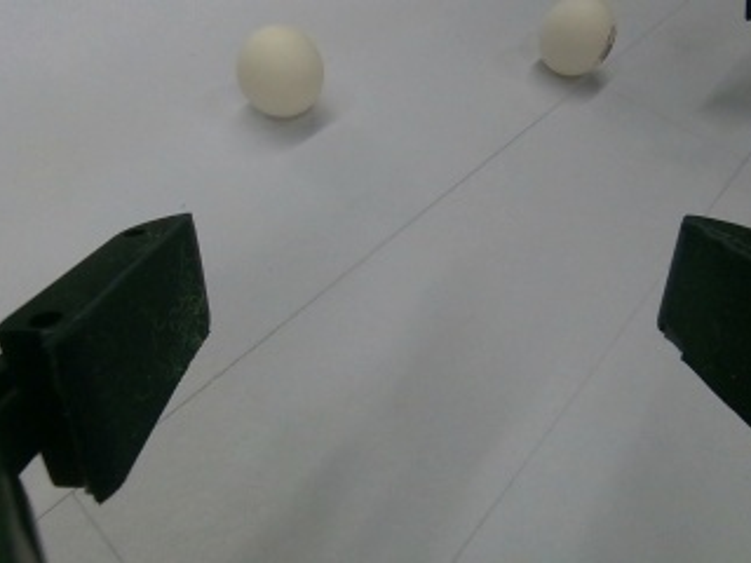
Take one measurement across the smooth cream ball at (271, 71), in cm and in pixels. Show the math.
Actual size ≈ 3.7 cm
Edge pixels: (238, 71), (322, 71)
Size in pixels = 322 - 238 = 84 px
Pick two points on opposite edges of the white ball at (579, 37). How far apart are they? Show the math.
Actual size ≈ 3.7 cm
Edge pixels: (540, 37), (613, 37)
Size in pixels = 613 - 540 = 73 px
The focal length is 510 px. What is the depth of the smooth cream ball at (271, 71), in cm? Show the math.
Distance = focal length × actual size / size in pixels = 510 × 3.7 / 84 = 22.5 cm
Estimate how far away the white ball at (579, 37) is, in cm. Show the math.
Distance = focal length × actual size / size in pixels = 510 × 3.7 / 73 = 25.8 cm
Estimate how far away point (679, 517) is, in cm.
15.3
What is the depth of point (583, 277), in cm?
20.6
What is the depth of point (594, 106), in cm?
27.6
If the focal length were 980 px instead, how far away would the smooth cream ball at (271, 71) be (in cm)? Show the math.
Distance = focal length × actual size / size in pixels = 980 × 3.7 / 84 = 43.2 cm
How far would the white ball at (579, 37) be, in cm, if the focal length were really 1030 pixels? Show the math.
Distance = focal length × actual size / size in pixels = 1030 × 3.7 / 73 = 52.2 cm
